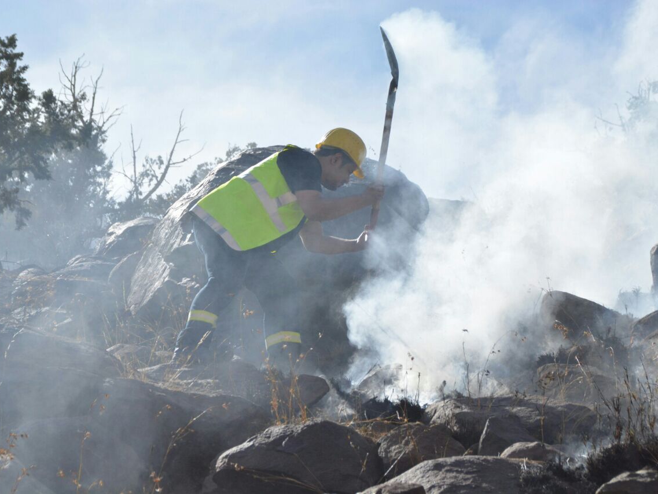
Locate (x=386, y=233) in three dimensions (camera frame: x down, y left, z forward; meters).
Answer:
(-0.17, -0.75, 8.65)

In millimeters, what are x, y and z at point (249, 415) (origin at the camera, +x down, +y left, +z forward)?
(950, 447, 3716)

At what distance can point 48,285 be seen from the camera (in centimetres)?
905

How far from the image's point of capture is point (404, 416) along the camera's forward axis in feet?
12.3

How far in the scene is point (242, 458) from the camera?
3.04 metres

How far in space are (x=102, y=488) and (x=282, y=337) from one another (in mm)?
1645

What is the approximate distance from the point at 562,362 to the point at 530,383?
0.37 metres

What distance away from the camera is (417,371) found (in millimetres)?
6346

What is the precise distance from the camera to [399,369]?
6.16m

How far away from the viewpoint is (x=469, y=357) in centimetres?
675

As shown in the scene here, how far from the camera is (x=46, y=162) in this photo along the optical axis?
16.5 meters

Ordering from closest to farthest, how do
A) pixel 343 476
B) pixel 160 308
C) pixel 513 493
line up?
pixel 513 493, pixel 343 476, pixel 160 308

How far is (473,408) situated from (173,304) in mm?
4021

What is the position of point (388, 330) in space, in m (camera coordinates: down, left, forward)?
(0.93, -0.67, 7.38)

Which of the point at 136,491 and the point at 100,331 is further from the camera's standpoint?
the point at 100,331

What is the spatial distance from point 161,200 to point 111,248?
59.1ft

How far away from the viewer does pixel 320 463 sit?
3.01 metres

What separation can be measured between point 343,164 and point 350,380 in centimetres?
294

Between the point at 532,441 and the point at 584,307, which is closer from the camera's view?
the point at 532,441

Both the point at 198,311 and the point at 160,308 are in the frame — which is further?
the point at 160,308

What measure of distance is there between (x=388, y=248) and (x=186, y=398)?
16.7 ft

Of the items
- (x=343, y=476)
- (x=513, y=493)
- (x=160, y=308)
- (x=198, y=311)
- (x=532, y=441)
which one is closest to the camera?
(x=513, y=493)

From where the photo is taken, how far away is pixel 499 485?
8.42 feet
